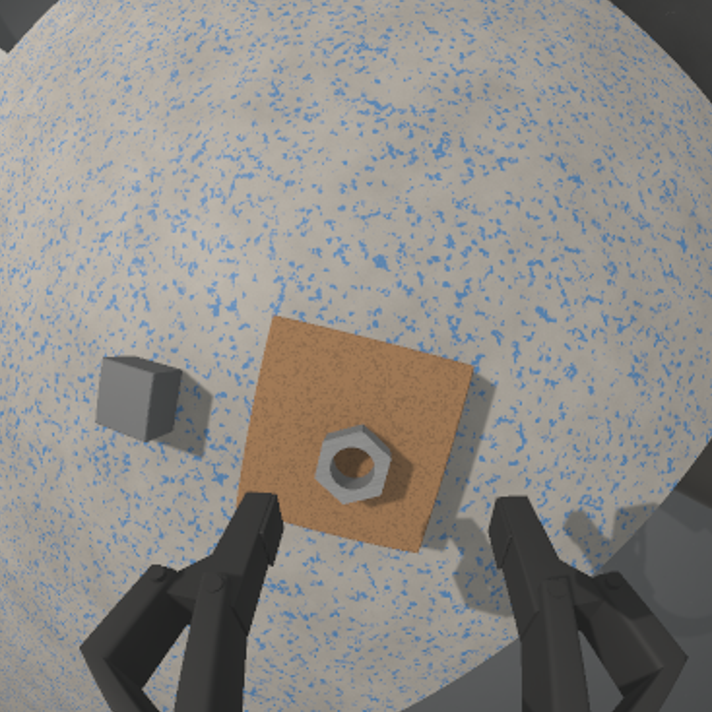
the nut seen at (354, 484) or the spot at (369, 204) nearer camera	nut seen at (354, 484)
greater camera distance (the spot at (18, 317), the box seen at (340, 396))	spot at (18, 317)
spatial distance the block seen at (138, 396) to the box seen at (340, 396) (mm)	112
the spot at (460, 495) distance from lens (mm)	211
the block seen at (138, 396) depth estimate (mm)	187
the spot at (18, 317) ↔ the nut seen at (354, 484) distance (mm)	299
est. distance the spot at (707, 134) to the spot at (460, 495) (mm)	374
